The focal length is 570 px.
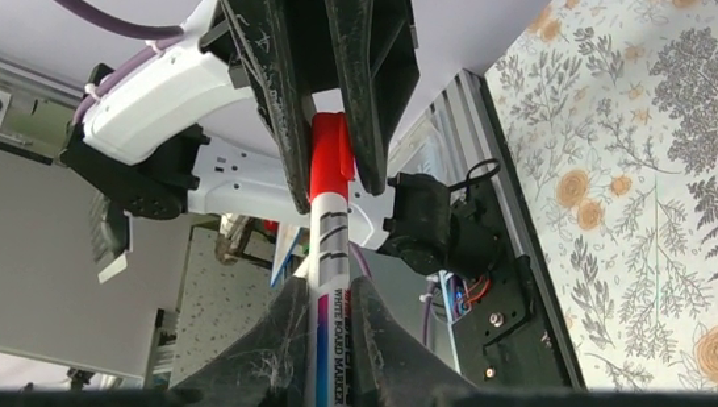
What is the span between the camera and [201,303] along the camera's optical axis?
8.067 ft

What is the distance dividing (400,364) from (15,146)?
80.2cm

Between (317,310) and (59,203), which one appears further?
(59,203)

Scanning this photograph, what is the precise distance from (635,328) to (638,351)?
1.8 cm

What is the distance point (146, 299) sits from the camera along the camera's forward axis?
236.2cm

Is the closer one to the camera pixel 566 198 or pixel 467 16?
pixel 566 198

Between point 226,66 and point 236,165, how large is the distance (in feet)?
0.59

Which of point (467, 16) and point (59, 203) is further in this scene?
point (59, 203)

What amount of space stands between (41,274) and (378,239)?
2.10 metres

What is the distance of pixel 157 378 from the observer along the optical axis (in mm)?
2209

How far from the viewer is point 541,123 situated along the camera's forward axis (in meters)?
0.65

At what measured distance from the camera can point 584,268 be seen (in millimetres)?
530

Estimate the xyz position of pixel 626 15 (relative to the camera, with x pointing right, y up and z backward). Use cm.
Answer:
(27.2, 19.1, -59.2)

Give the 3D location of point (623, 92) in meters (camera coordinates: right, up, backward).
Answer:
(0.255, 0.106, -0.560)

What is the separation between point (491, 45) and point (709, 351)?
51.6cm

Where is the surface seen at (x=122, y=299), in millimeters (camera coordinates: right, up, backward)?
(-984, -399, -2311)

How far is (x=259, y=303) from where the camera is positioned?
2.57m

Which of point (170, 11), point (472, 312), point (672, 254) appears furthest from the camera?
point (170, 11)

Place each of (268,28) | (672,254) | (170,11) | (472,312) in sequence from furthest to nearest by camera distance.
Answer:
(170,11)
(472,312)
(672,254)
(268,28)

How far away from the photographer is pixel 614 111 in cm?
56.3

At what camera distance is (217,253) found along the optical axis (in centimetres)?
225.6

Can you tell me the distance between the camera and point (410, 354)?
0.290 feet

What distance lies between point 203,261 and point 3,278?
0.80m
